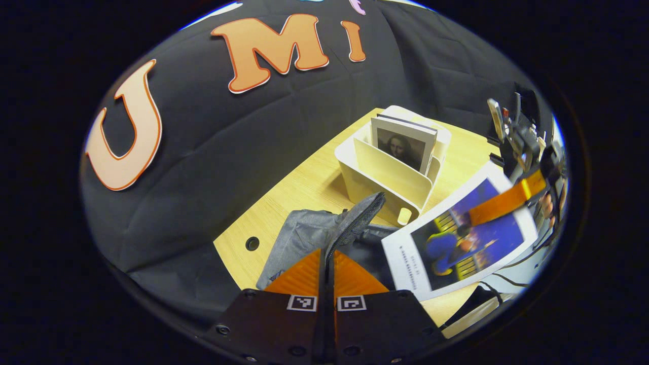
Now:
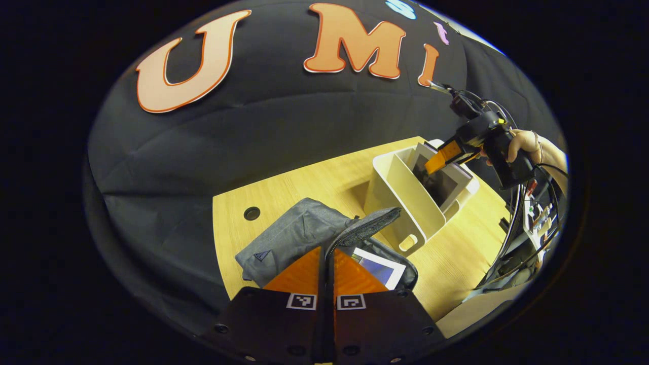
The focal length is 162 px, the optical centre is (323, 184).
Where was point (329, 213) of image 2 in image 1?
[317, 217]
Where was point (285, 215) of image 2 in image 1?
[281, 234]
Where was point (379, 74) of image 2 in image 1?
[308, 67]
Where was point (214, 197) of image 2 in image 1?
[214, 242]
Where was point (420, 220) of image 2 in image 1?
[407, 188]
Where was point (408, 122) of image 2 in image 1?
[359, 99]
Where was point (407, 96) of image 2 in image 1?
[347, 76]
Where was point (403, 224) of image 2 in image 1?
[393, 201]
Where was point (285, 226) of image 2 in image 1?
[285, 244]
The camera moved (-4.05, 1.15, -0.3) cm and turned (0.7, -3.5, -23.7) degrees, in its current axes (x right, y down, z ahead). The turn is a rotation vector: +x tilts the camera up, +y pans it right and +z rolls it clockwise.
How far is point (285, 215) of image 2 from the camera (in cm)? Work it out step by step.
Same point in image 1: (281, 234)
Lens distortion: too large to triangulate
Depth ≈ 44.3 cm
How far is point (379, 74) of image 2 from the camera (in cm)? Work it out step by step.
Same point in image 1: (308, 67)
Lens distortion: too large to triangulate
Depth ≈ 40.5 cm
